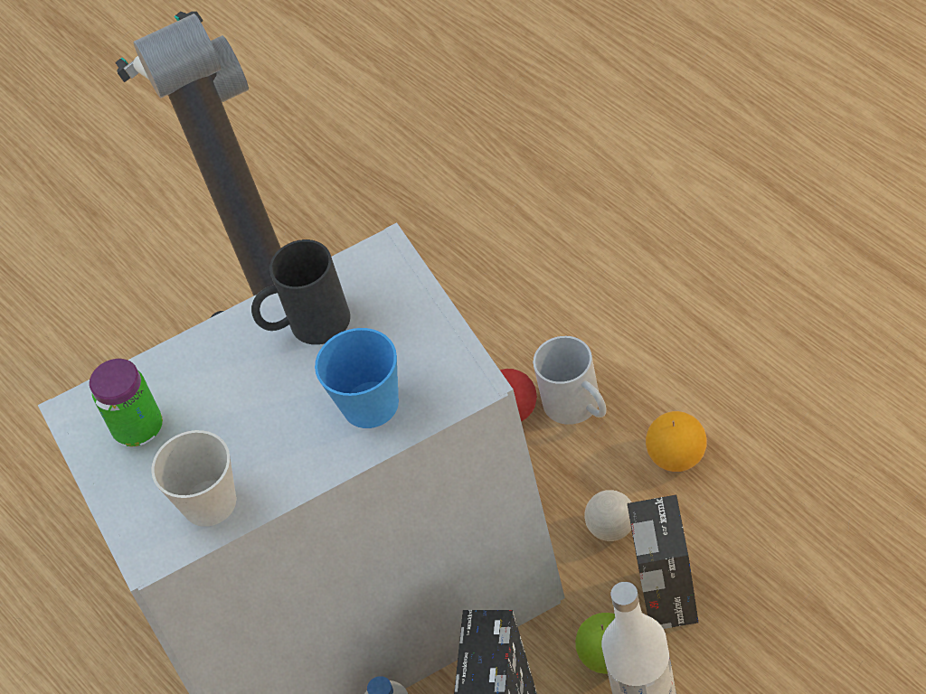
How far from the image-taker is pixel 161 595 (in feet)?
7.60

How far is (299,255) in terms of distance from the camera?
2428 mm

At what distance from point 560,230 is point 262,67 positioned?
24.56 inches

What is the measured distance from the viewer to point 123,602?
2847mm

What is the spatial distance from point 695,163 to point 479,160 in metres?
0.33

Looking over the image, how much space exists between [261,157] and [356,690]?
3.246ft

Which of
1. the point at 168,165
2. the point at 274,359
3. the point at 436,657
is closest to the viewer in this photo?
the point at 274,359

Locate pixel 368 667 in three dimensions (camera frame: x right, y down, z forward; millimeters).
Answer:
(-117, 397, 2622)

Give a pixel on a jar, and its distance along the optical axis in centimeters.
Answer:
[125, 402], 234.3 centimeters

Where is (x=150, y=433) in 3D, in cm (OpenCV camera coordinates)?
(-35.3, 9.8, 239.5)

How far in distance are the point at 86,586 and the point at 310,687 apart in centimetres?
44.0

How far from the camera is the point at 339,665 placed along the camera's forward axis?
2588 mm

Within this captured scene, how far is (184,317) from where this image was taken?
312.8 cm

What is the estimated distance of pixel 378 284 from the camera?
249.2 centimetres

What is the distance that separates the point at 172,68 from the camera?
8.667ft

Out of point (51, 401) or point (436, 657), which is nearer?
point (51, 401)

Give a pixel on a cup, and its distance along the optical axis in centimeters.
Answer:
[360,376], 239.6 centimeters

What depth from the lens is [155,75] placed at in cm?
263.8
